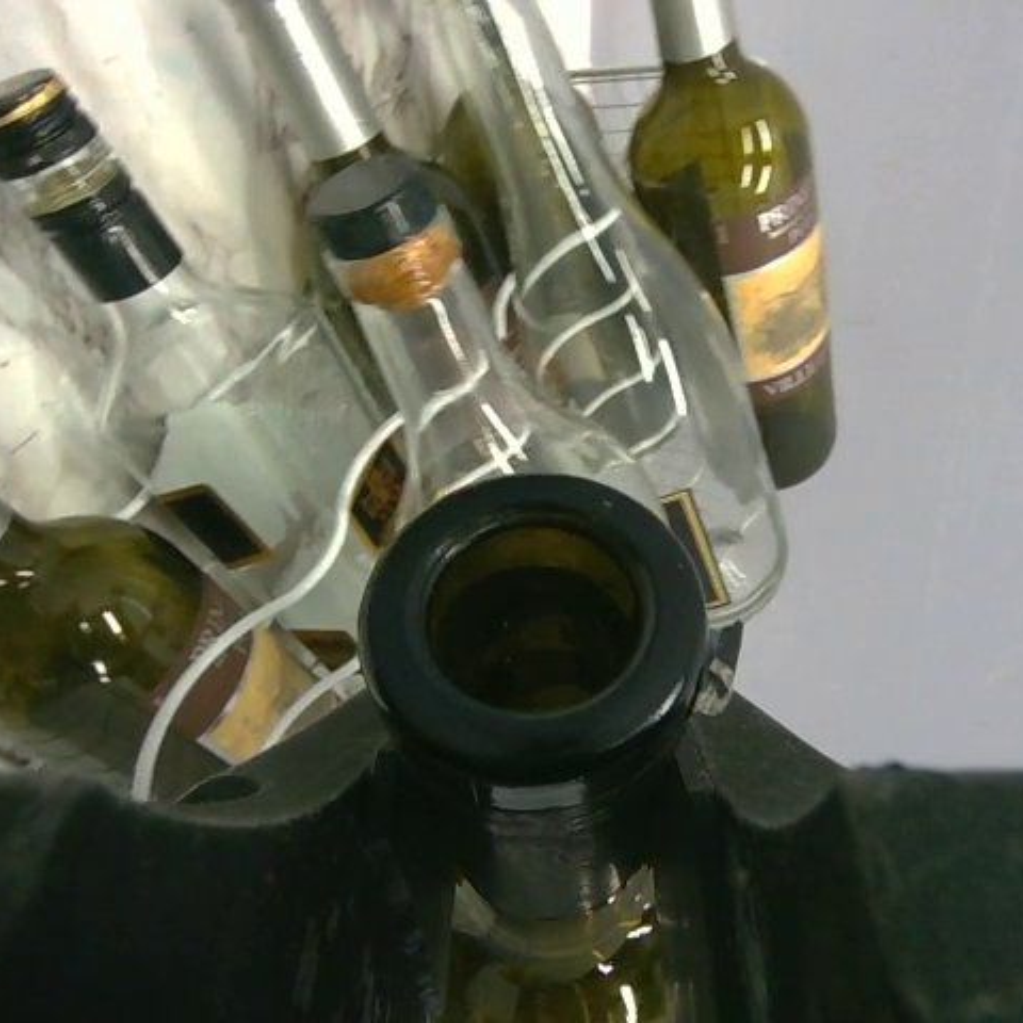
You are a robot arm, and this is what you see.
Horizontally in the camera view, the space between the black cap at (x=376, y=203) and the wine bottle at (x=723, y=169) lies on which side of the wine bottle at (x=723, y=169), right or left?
left
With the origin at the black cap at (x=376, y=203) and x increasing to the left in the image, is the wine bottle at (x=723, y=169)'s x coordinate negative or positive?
negative
